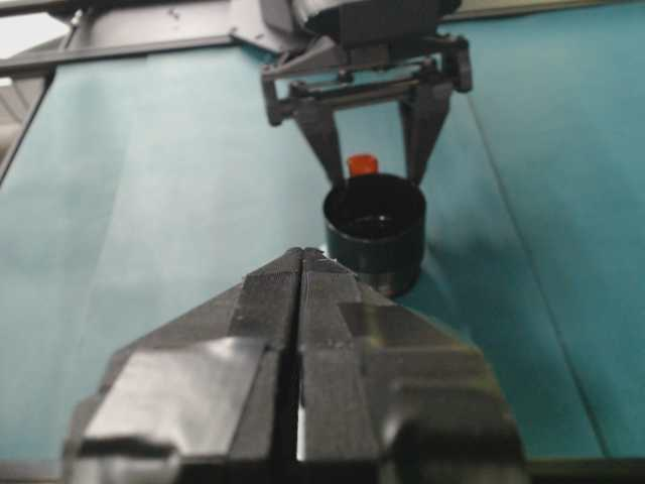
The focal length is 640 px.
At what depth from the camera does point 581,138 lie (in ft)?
1.88

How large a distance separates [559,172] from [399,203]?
17.6 centimetres

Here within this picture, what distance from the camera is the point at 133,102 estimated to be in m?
0.68

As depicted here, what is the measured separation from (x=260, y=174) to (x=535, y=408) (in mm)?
317

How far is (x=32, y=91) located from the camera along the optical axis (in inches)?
28.44

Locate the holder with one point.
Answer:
[373, 232]

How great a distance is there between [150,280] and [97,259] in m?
0.06

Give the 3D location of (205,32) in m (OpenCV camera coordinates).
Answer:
(-0.163, -0.301, 0.787)

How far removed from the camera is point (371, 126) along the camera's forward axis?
612mm

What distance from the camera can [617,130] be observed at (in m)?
0.58

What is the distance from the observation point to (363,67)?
1.284 feet

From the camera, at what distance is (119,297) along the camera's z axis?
18.95 inches

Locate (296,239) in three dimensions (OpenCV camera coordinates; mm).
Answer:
(-31, -26, 510)

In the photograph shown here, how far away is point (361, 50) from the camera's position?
0.38 metres

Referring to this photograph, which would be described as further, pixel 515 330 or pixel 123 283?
pixel 123 283

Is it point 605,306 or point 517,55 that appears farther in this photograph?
point 517,55

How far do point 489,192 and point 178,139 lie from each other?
305mm

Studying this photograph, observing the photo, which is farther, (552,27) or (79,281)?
(552,27)
